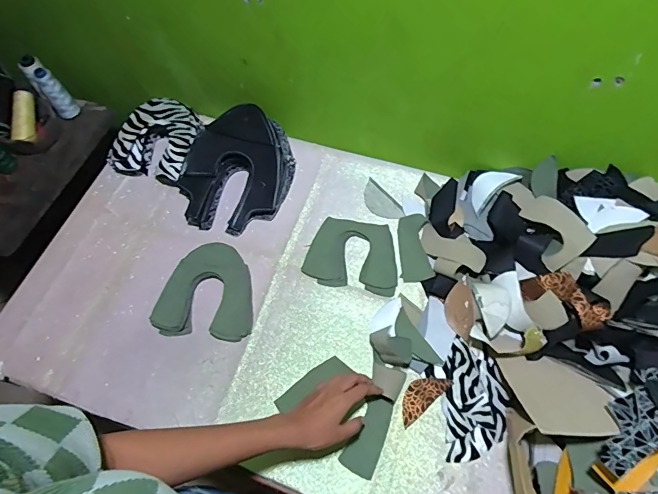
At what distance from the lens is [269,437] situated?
50.1cm

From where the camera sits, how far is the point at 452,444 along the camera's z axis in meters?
0.61

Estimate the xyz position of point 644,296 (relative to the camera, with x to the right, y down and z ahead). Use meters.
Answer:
(0.450, 0.071, 0.600)

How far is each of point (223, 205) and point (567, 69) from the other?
0.62m

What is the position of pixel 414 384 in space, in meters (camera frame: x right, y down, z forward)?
(0.132, 0.213, 0.652)

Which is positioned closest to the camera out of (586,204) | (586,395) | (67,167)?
(586,395)

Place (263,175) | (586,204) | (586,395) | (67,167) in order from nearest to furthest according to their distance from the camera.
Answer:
(586,395) < (586,204) < (263,175) < (67,167)

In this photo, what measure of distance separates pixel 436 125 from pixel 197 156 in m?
0.46

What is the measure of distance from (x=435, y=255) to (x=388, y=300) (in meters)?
0.11

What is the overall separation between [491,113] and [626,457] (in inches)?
21.40

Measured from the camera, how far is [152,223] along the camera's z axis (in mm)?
823

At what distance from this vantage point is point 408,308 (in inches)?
27.87

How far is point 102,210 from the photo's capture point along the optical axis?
833 millimetres

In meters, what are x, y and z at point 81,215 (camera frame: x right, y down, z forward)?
(-0.488, -0.062, 0.829)

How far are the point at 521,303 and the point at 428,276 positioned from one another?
0.15 metres

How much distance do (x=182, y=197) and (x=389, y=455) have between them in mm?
602

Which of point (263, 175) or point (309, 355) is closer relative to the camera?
point (309, 355)

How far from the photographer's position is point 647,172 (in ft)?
2.21

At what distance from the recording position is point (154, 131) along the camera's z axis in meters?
0.87

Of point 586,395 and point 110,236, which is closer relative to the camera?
point 586,395

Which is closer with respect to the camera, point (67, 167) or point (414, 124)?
point (414, 124)

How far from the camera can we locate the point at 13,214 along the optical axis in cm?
87.0

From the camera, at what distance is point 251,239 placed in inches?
31.11
